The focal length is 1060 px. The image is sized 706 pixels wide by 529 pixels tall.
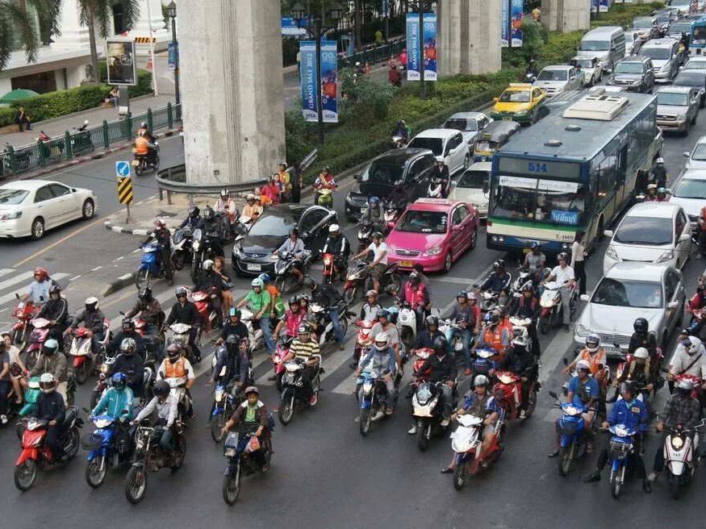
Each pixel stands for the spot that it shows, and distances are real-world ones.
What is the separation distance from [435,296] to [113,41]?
3271cm

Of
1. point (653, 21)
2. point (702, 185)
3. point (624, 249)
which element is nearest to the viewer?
point (624, 249)

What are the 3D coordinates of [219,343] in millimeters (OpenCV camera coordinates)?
(-2148, 1282, 17078)

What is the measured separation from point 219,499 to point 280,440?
2.16 metres

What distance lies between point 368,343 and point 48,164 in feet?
78.3

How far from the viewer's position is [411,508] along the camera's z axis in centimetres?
1360

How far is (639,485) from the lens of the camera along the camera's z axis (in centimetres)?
1420

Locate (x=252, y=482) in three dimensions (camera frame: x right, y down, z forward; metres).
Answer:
(-1.38, 2.98, 14.44)

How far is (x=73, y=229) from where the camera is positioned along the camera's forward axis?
2991 centimetres

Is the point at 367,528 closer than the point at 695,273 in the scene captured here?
Yes

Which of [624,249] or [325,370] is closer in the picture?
[325,370]

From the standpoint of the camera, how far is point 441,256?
24690 millimetres

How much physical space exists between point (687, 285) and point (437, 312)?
19.5 ft

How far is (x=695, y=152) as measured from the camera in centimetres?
3145

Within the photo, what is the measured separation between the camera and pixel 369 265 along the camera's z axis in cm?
2296

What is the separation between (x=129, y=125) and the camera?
42956 millimetres

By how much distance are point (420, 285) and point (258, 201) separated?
1023 cm

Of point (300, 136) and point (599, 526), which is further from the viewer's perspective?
point (300, 136)

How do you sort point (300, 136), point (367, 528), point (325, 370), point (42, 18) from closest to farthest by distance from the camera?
point (367, 528)
point (325, 370)
point (300, 136)
point (42, 18)

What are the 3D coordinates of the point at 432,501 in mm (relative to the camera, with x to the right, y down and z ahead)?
(1028, 3079, 13801)

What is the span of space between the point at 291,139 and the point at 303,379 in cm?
2101

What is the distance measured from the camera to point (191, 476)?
14.6 meters

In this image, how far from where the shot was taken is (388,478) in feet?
47.6
